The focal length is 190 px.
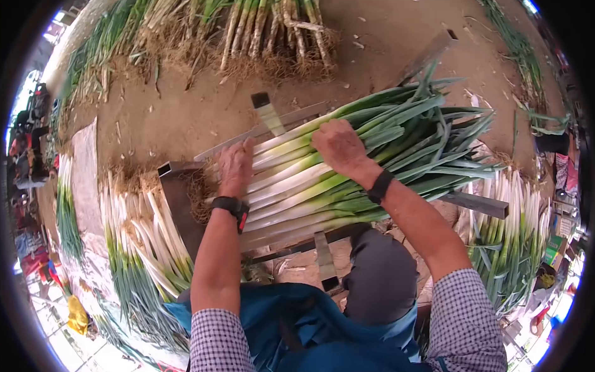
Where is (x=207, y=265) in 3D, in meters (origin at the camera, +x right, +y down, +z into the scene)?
(-0.143, 0.126, 0.264)

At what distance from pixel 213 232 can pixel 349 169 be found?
0.902 ft

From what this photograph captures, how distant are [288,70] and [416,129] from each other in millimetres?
491

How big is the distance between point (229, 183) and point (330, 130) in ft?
0.762

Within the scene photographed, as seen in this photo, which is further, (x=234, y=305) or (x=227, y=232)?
(x=227, y=232)

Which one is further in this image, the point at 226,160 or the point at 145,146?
the point at 145,146

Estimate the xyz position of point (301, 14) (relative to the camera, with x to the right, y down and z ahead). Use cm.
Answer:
(1.9, -74.9, 59.7)

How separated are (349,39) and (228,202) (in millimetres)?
778

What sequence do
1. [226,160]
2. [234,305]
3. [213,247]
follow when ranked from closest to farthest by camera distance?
[234,305] → [213,247] → [226,160]

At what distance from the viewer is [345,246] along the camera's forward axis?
0.672 meters

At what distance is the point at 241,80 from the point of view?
64.8 centimetres

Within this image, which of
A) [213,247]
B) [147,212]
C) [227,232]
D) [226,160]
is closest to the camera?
[213,247]

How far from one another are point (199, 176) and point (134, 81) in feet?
2.756

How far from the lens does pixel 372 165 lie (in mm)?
353

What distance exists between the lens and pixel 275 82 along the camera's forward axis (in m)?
0.640

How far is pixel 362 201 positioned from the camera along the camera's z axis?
41.3 centimetres

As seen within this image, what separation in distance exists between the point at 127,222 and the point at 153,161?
0.311m

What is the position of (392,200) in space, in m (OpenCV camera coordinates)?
(0.166, 0.025, 0.310)

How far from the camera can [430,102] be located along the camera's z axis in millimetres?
344

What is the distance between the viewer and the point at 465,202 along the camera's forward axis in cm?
30.9

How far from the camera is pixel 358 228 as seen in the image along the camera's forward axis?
0.486m

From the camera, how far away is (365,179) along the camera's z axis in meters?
0.345
